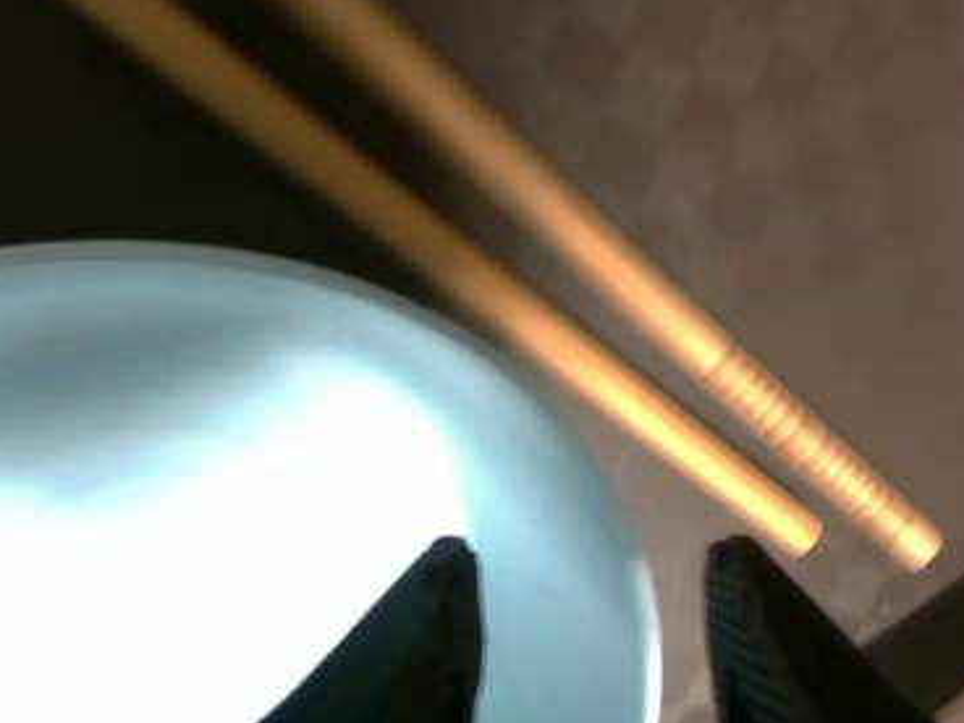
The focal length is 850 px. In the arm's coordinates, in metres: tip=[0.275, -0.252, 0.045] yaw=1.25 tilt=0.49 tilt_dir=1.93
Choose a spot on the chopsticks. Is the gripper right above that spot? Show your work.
Chopsticks: at (527, 326)
Spot straight below the gripper: (476, 454)
Offset right in the picture ~ 0.011 m
Offset up in the picture ~ 0.018 m
Picture right, in the arm's axes = (cos(yaw), sin(yaw)) = (cos(1.25), sin(1.25)) = (0.315, 0.949)
Picture up, in the arm's axes = (-sin(yaw), cos(yaw)) = (-0.949, 0.315)
Move = offset right * picture right + offset up * picture up = 0.011 * (0.315, 0.949) + 0.018 * (-0.949, 0.315) = (-0.014, 0.016) m
Goal = tip + move = (0.275, -0.252) + (-0.014, 0.016) = (0.261, -0.236) m
Distance to move = sqrt((-0.014)**2 + 0.016**2) = 0.021 m
Lined up (within 0.02 m)? 0.021 >= 0.02, so no
